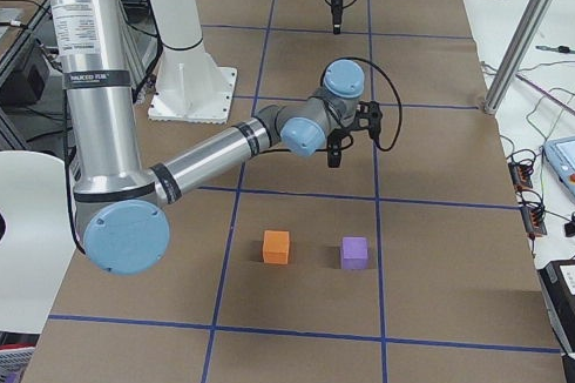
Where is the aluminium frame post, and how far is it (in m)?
(535, 21), 1.154 m
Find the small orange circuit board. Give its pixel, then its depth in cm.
(521, 174), 137.7 cm
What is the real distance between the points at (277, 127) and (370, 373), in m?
0.571
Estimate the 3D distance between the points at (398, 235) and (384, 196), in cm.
13.2
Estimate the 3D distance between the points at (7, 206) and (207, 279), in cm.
94.6
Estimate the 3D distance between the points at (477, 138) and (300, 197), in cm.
60.4
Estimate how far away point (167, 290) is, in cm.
107.2
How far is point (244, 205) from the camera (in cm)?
122.1
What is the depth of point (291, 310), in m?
1.041
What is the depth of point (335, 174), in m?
1.283
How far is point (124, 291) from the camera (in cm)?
107.1
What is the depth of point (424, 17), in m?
1.774
